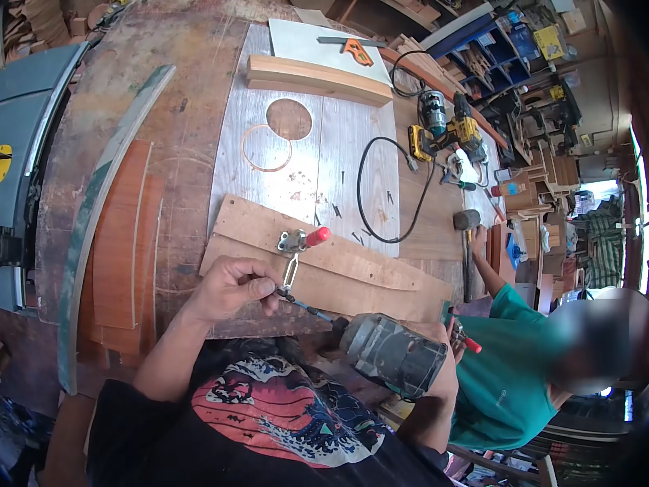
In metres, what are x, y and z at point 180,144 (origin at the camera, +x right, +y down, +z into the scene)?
(-0.283, -0.198, 0.409)

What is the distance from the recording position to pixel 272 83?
477 mm

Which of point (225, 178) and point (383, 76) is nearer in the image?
point (225, 178)

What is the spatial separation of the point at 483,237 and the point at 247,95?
98.0 cm

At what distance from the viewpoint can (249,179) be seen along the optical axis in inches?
18.71

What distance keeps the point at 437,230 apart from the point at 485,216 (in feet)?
1.469

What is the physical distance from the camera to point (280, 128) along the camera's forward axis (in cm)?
51.5

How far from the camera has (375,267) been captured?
57.1 cm

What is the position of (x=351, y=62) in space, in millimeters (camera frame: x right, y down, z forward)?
(91, -540, 605)

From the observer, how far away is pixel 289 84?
497 millimetres

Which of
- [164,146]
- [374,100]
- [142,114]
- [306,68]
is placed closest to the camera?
[142,114]

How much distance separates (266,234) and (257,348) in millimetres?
256

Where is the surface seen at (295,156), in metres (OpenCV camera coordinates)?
(-0.063, -0.192, 0.525)

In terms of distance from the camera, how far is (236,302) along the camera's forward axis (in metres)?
0.279

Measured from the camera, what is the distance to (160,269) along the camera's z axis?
0.386m

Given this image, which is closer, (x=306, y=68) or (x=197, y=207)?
(x=197, y=207)

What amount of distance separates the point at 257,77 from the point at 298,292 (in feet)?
1.554

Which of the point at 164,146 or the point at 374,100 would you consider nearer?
the point at 164,146

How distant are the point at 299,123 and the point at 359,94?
196 millimetres

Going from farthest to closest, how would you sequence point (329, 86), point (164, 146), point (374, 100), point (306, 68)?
1. point (374, 100)
2. point (329, 86)
3. point (306, 68)
4. point (164, 146)

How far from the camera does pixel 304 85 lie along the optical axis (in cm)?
50.8

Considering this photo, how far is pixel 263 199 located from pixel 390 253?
0.357m

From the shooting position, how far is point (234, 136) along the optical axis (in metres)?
0.460
